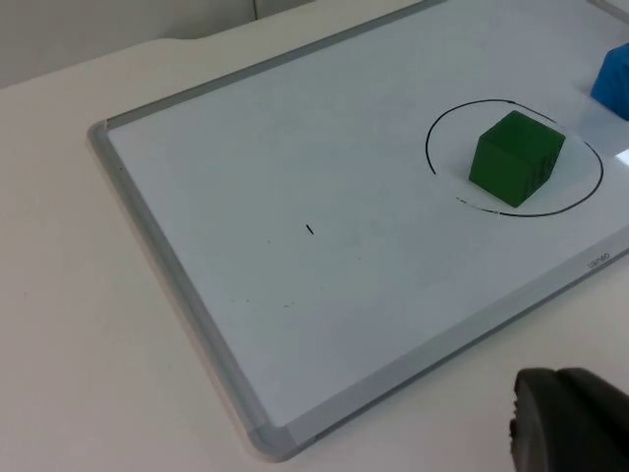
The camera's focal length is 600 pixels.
If I'm looking into the lens and want the blue cube near column 610, row 90 moved next to the black circle, do I move it to my right or left?
Right
Suppose the blue cube near column 610, row 90 gets flicked horizontally so it leaves the picture as soon as possible. Does it go left or right?
Right
Which way should the black circle be pushed to move it toward the nearest side edge of the photo, left or right?
Right
